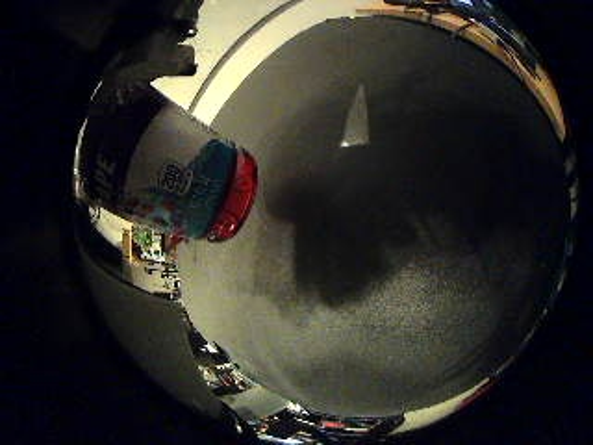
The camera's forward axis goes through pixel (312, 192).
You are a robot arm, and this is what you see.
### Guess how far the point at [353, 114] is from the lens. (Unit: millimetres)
97 mm.

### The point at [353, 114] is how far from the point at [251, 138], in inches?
5.8 in.

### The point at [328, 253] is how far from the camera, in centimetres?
8.0 cm.

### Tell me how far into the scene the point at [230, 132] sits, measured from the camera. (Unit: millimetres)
245 mm.

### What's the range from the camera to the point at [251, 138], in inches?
7.0 in.

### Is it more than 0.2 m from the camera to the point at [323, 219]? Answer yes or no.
No.

